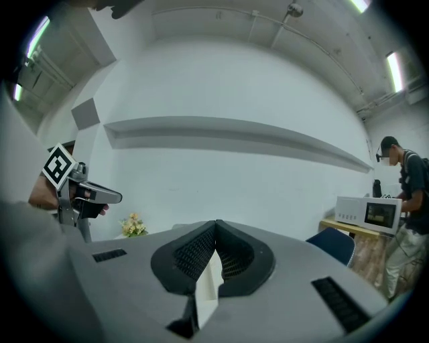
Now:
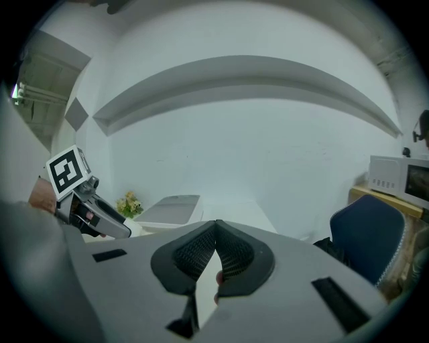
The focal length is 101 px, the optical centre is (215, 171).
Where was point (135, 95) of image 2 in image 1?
[157, 123]
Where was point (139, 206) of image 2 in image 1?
[144, 229]
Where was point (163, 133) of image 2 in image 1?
[178, 167]
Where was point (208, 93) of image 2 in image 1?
[222, 142]
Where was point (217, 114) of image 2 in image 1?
[226, 161]
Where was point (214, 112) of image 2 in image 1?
[225, 159]
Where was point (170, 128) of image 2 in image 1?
[185, 164]
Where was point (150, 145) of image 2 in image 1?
[163, 174]
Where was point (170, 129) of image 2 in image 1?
[185, 165]
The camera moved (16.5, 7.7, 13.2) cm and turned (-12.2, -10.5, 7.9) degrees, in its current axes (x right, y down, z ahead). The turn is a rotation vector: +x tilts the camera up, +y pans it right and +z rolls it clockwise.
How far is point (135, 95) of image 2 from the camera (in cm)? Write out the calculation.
Match in image 1: (157, 123)
Lens distortion: too large to triangulate
Depth by eye ≈ 43.8 cm
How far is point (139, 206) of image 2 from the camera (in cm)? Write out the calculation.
Match in image 1: (144, 229)
Lens distortion: too large to triangulate
Depth by eye ≈ 50.0 cm
